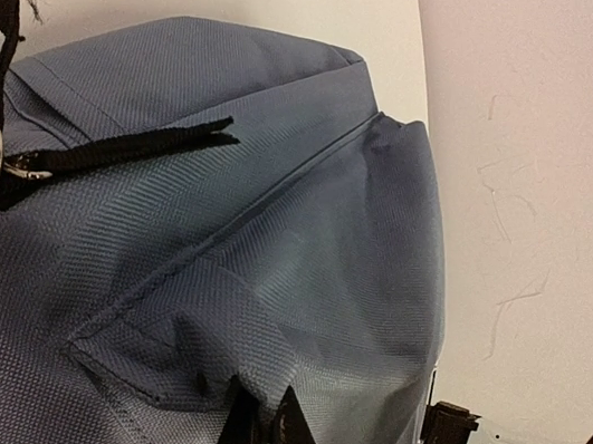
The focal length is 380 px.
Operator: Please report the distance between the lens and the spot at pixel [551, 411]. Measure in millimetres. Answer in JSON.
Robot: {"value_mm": 573}
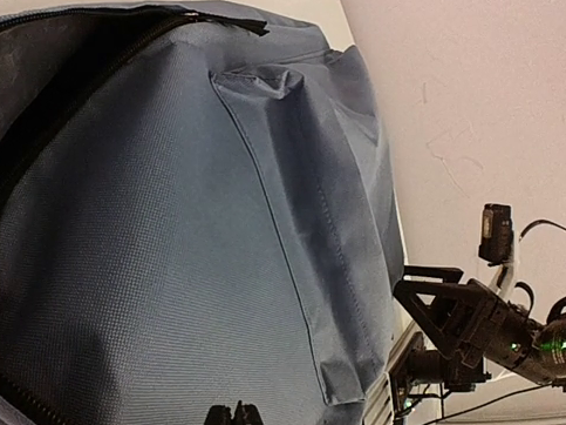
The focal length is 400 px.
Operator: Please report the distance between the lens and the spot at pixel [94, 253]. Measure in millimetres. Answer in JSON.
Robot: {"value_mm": 139}
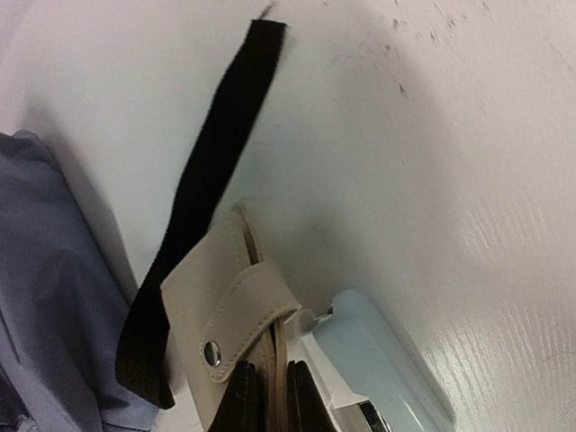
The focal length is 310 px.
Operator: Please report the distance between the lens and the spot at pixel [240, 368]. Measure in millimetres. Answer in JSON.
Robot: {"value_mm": 86}
